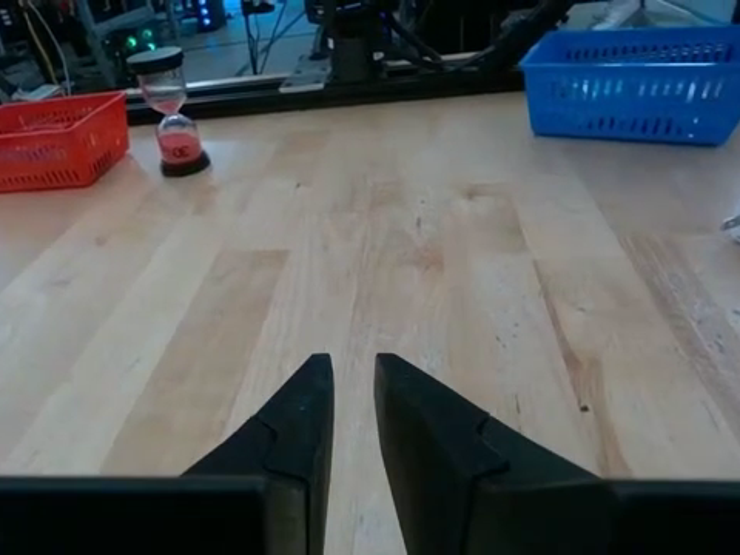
[request] Check whether the red basket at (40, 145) lies right of the TCP. (Y/N)
[reply] N.
[request] With depth held fixed, what translation aligns the gripper with the small black-ended hourglass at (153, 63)?
[reply] 13.0 centimetres left; 8.4 centimetres up.
[request] I'd like the distance from the camera to the red basket.
[reply] 43.3 centimetres.
[request] In the wrist camera, up or down from the end effector centerline, how far is the red basket?
[reply] 2.0 centimetres up.
[request] Distance from the jaw tips to the small black-ended hourglass along the approach axis?
[reply] 33.4 centimetres.
